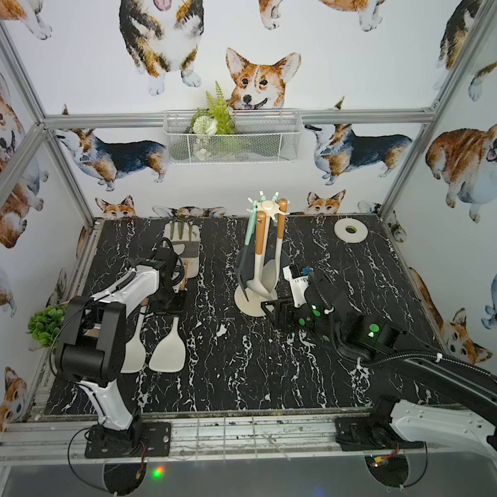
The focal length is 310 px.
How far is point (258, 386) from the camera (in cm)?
83.2
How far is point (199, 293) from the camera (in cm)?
102.2
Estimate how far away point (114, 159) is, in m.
1.057
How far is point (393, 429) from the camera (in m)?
0.635
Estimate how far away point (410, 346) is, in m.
0.506
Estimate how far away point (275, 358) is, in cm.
88.3
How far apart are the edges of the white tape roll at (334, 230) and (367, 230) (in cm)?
12.5
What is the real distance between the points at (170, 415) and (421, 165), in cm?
110.8
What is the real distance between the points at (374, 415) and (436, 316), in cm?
49.2
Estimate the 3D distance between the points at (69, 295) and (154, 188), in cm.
47.6
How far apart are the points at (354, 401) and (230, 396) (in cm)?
32.5
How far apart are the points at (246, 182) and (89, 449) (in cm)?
91.6
